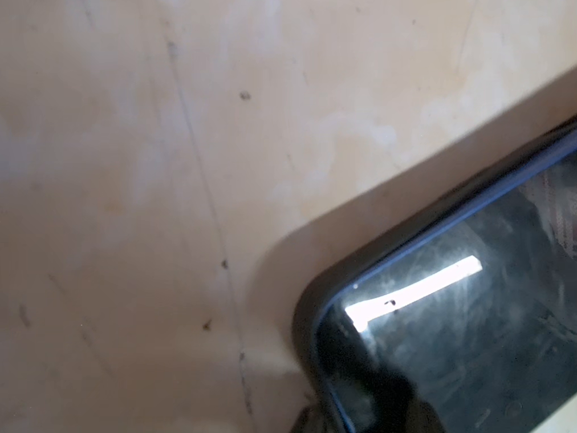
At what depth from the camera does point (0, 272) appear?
82 mm

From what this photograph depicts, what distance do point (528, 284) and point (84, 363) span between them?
10.4cm

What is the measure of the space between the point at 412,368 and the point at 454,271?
0.080 ft

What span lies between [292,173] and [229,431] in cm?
5.8

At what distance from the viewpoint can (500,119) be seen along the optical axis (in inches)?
3.95

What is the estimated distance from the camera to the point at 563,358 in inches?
3.90

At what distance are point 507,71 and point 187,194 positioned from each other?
0.09 metres

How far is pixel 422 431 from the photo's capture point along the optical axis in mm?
79

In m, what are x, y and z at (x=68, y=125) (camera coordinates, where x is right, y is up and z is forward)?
(-0.039, 0.016, 0.081)

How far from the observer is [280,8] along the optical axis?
0.09 meters

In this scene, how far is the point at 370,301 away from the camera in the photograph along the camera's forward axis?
0.09 m

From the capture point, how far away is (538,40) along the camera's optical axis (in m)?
0.10

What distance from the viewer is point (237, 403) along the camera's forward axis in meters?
0.10

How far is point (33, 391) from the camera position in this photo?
8.6 cm

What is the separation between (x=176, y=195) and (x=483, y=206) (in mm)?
70

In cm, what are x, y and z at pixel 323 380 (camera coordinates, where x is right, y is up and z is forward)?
(0.9, -3.4, 8.7)

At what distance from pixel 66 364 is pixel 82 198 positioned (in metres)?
0.03

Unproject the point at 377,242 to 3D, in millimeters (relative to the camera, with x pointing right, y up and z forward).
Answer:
(23, -6, 94)
